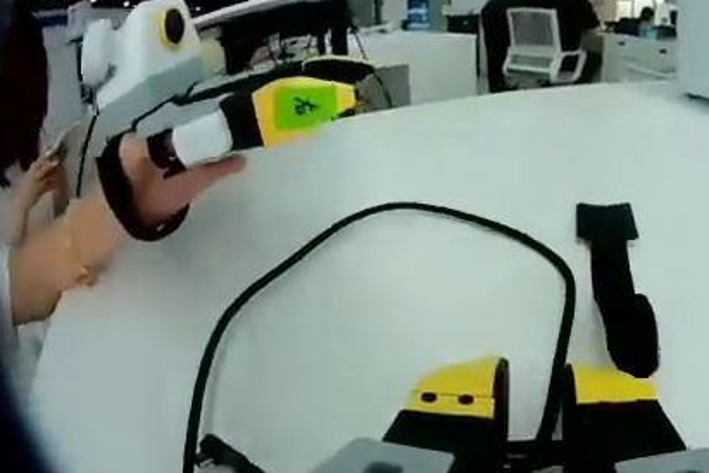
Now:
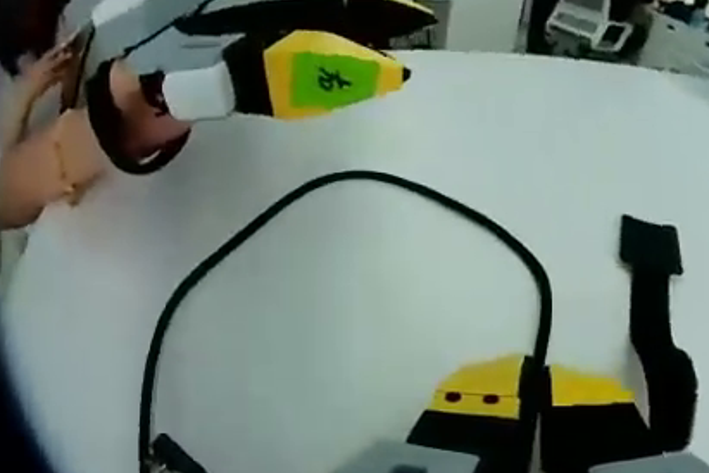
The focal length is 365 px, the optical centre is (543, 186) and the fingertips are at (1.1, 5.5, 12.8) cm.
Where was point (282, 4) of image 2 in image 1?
[253, 77]
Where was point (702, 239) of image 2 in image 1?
[663, 210]
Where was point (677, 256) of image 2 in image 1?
[631, 225]
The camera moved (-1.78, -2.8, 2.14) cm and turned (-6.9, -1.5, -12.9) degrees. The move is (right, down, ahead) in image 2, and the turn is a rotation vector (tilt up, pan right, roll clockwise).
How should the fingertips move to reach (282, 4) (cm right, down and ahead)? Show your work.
Same point in image 1: (253, 77)
Lens distortion: too large to triangulate
Estimated depth ≈ 13.3 cm
Right of the camera ≈ -13.4 cm
Down from the camera ≈ -9.3 cm
From the fingertips = (right, down, depth) − fingertips = (-13.4, -9.3, 13.3) − (1.1, 5.5, 12.8) = (-14.5, -14.8, 0.5) cm
Between the fingers? no
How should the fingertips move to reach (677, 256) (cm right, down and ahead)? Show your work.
Same point in image 1: (631, 225)
Lens distortion: small
Without the rotation = (631, 225) rotated by (6.9, 1.5, 12.9) degrees = (634, 201)
Shift in y = 201 − 256 = -55 px
Pixels from centre = 201 − 186 = 15 px
Depth = (focal length × move down − pixels from centre × move ahead) ÷ shift = (365 × (-2.8) − 15 × 2.14) ÷ (-55) = (-1022 − 32.1) ÷ (-55) = -1054.1 ÷ (-55) = 19.2 cm
Right of the camera ≈ 7.4 cm
Down from the camera ≈ 3.9 cm
From the fingertips = (right, down, depth) − fingertips = (7.4, 3.9, 19.2) − (1.1, 5.5, 12.8) = (6.3, -1.6, 6.4) cm
Between the fingers? no
